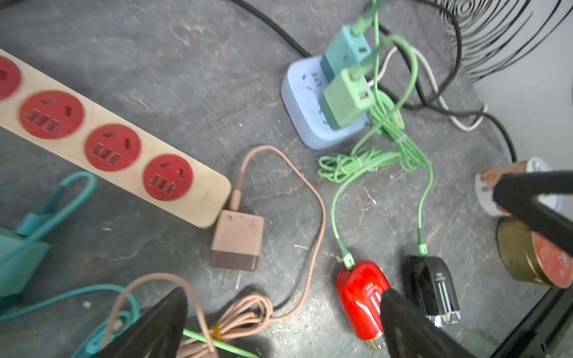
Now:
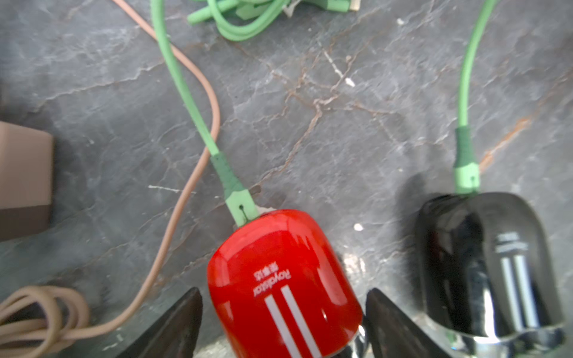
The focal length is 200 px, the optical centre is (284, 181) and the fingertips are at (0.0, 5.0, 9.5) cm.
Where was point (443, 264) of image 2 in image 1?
[418, 287]
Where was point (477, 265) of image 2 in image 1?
[430, 286]
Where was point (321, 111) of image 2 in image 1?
[364, 213]
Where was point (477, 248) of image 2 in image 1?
[429, 280]
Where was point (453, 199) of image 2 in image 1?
[418, 258]
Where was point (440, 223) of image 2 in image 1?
[415, 269]
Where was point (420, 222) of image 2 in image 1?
[406, 268]
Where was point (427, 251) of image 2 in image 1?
[411, 282]
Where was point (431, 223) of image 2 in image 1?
[411, 269]
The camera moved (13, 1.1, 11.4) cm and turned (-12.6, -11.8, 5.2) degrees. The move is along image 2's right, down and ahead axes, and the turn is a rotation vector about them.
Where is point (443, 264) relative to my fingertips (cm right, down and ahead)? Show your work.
Same point in image 1: (418, 287)
Lens distortion: small
Corrected for the turn = (418, 287) rotated by (12.6, 11.8, -5.2) degrees = (480, 234)
Shift in x = 480 − 443 = 37 px
Pixels from centre = 480 − 284 = 196 px
Depth = (focal length × move right − pixels from centre × move ahead) ÷ shift = (200 × 13 − 196 × 11.4) ÷ 37 = (2600 − 2234.4) ÷ 37 = 365.6 ÷ 37 = 9.9 cm
Right of the camera ≈ 7.9 cm
Down from the camera ≈ 3.9 cm
From the fingertips = (right, down, depth) − fingertips = (7.9, 3.9, 9.9) − (0.0, 5.0, 9.5) = (7.9, -1.1, 0.4) cm
If I closed now, would that point be between the fingertips? no
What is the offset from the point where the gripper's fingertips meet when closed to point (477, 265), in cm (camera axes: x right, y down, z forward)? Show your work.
Same point in image 1: (430, 286)
Lens distortion: small, but non-square pixels can throw off triangulation
Estimated depth ≈ 8.7 cm
Right of the camera ≈ 8.4 cm
Down from the camera ≈ 3.4 cm
From the fingertips = (right, down, depth) − fingertips = (8.4, 3.4, 8.7) − (0.0, 5.0, 9.5) = (8.4, -1.6, -0.8) cm
If I closed now, would that point be between the fingertips? no
